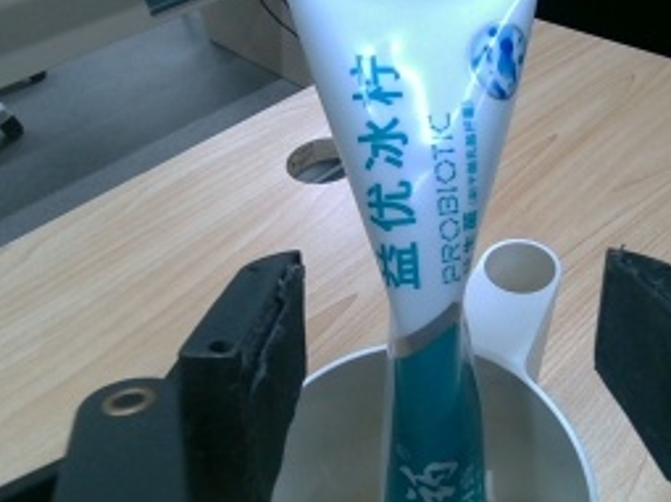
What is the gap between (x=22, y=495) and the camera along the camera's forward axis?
0.07m

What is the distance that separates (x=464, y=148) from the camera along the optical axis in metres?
0.09

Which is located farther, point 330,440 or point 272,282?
point 330,440

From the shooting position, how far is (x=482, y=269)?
0.502 feet

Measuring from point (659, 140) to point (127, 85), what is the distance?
1770 millimetres

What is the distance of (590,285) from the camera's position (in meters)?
0.26

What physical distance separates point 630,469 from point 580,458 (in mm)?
113

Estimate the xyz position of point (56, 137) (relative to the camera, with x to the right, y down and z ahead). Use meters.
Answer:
(-0.760, -0.311, 1.657)

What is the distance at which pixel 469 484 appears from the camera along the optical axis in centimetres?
11.7

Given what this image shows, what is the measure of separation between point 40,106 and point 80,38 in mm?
668

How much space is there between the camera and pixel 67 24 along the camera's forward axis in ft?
3.99

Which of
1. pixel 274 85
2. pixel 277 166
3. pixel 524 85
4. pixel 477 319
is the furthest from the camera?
pixel 274 85

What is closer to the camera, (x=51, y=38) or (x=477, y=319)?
(x=477, y=319)

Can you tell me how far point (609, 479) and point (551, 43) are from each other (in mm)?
354

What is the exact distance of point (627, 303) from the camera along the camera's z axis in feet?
0.29

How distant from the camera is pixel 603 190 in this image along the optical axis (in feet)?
1.02

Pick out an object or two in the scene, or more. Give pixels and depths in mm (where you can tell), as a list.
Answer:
- small white open cylinder (519,290)
- white cup (551,471): 128 mm

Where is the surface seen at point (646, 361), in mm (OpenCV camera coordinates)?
(48, 17, 83)
